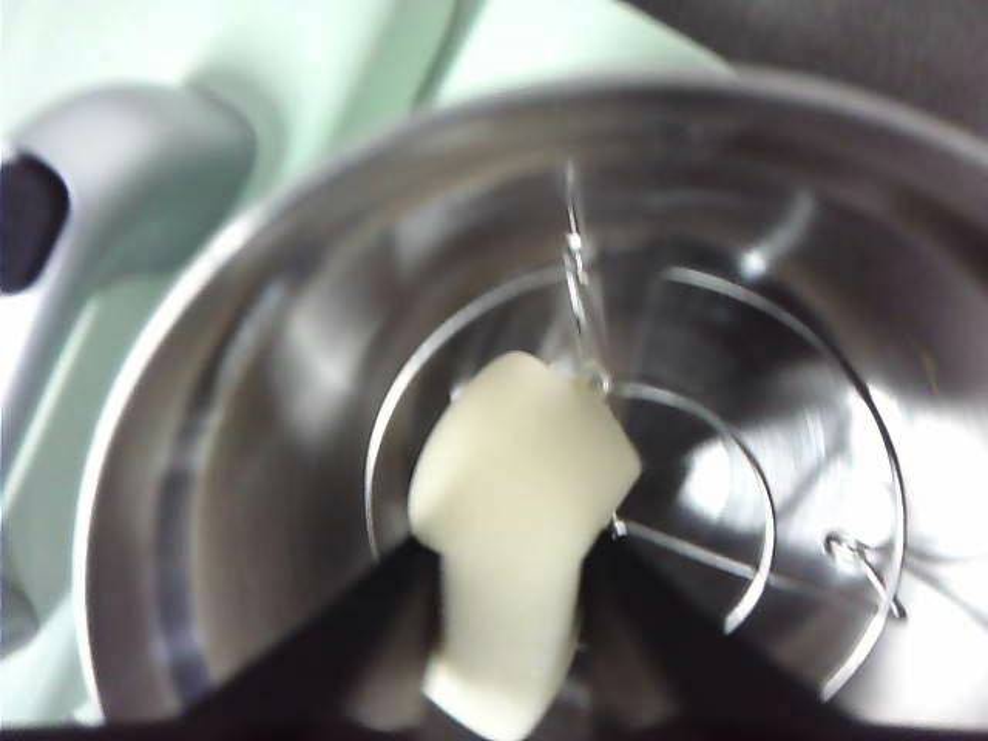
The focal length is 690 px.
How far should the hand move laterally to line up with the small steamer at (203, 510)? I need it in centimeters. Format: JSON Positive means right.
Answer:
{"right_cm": -5}
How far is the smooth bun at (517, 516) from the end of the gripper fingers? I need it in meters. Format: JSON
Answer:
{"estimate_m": 0.02}
